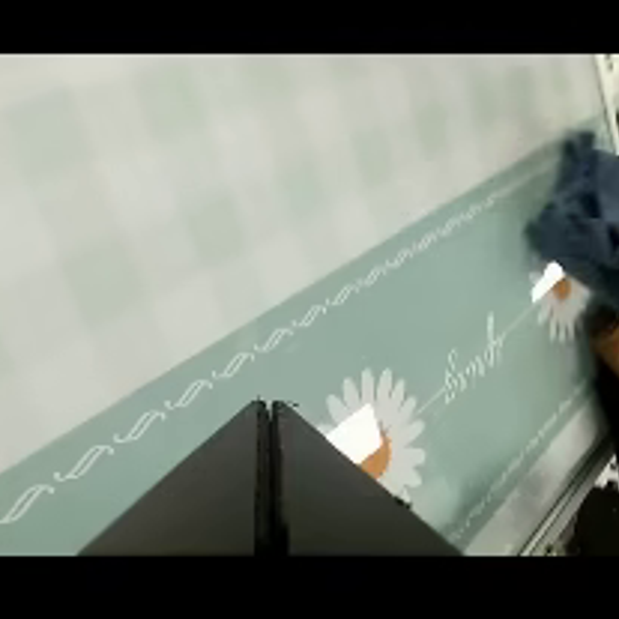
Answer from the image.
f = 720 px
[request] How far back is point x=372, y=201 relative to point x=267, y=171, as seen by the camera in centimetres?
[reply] Around 6.8 cm.
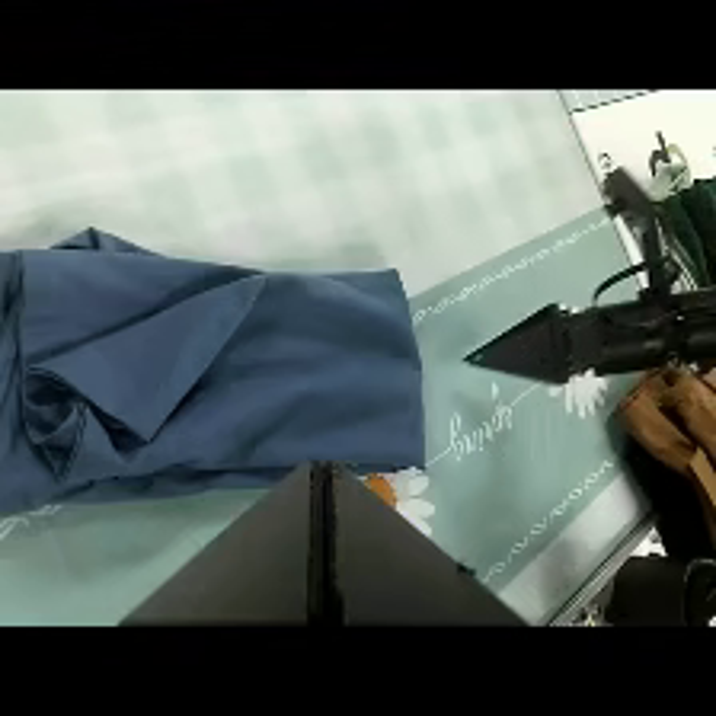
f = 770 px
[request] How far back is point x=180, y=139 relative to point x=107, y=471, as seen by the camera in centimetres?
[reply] Around 11.1 cm.
